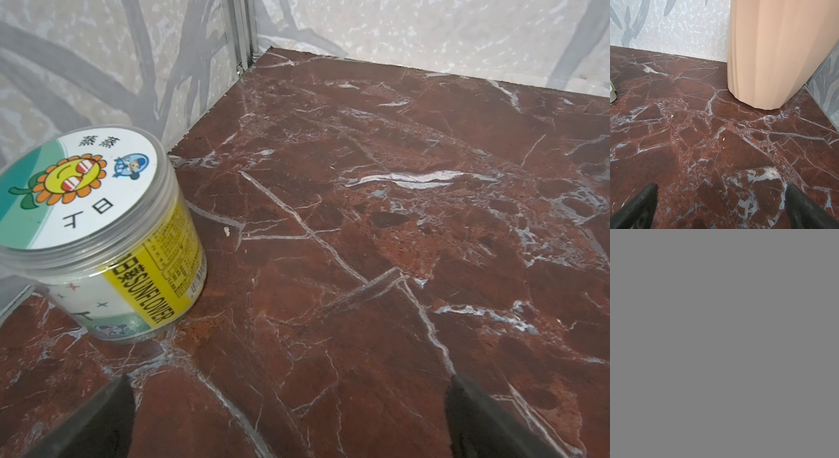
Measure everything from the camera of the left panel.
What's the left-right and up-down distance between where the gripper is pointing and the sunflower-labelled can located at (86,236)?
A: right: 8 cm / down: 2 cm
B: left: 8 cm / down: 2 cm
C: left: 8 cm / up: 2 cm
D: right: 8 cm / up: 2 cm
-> C
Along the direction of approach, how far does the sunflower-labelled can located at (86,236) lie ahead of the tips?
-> 5 cm.
